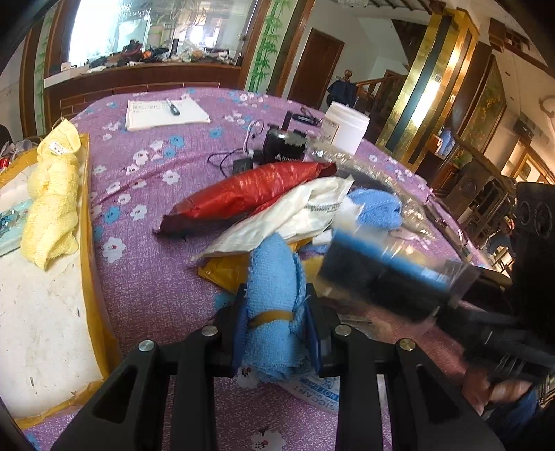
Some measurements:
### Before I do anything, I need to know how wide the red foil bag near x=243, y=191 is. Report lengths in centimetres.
It measures about 2.7 cm.

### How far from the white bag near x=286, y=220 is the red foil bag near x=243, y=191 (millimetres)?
Just about 39 mm.

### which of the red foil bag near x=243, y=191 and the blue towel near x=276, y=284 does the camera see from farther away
That would be the red foil bag.

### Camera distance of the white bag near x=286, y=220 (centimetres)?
Its depth is about 12.0 cm.

